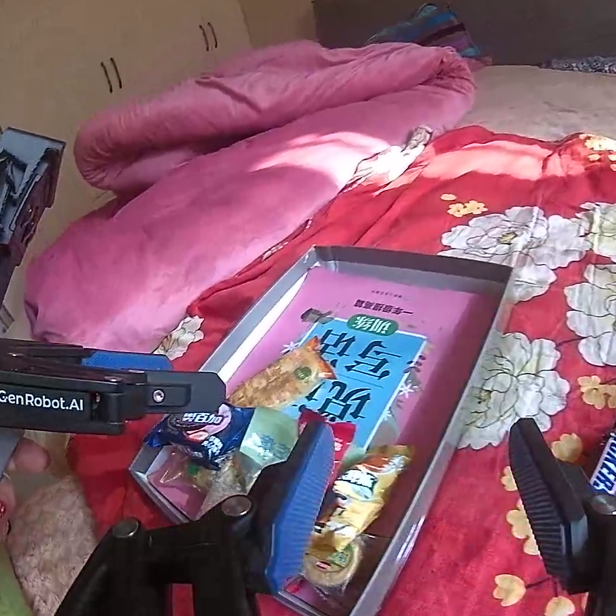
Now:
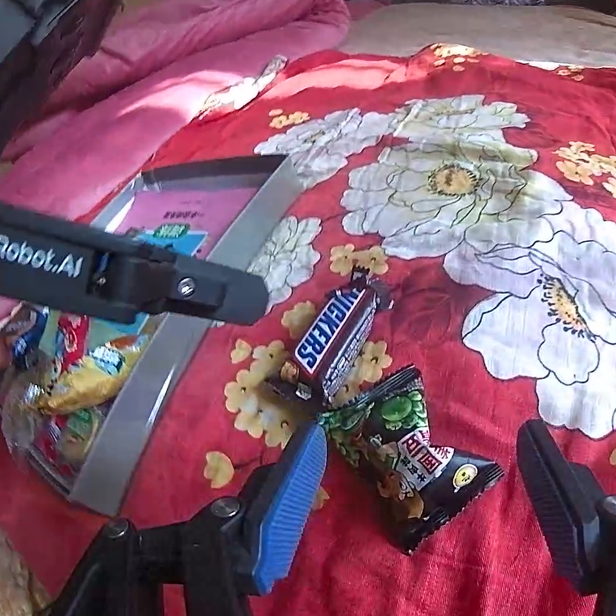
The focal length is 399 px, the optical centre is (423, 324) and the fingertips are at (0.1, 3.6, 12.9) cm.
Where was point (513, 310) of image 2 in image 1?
out of view
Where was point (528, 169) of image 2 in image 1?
out of view
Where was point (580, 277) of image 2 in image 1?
out of view
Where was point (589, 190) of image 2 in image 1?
out of view
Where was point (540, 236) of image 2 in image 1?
out of view
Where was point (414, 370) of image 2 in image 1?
out of view
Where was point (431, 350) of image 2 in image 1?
out of view
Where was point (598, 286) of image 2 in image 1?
out of view
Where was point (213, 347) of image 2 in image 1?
[473, 471]
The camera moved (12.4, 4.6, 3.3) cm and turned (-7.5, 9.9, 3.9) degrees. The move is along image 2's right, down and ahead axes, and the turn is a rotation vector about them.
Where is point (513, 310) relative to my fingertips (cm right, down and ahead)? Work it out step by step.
Match in image 1: out of view, so can't triangulate
Estimated depth ~ 19.6 cm
Right of the camera = (x - centre x) * depth / focal length = (513 - 423) * 19.6 / 399 = 4.4 cm
Down from the camera = (y - centre y) * depth / focal length = (310 - 324) * 19.6 / 399 = -0.7 cm
From the fingertips = (right, down, depth) - fingertips = (4.4, -0.7, 19.6) - (0.1, 3.6, 12.9) = (4.3, -4.3, 6.7) cm
Is that point where the fingertips would close? no
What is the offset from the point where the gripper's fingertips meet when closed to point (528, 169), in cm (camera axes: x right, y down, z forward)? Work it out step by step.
Match in image 1: out of view, so can't triangulate
Estimated depth ~ 27.2 cm
Right of the camera ~ 7.8 cm
Down from the camera ~ -11.5 cm
From the fingertips = (right, down, depth) - fingertips = (7.8, -11.5, 27.2) - (0.1, 3.6, 12.9) = (7.7, -15.1, 14.3) cm
Is that point where the fingertips would close? no
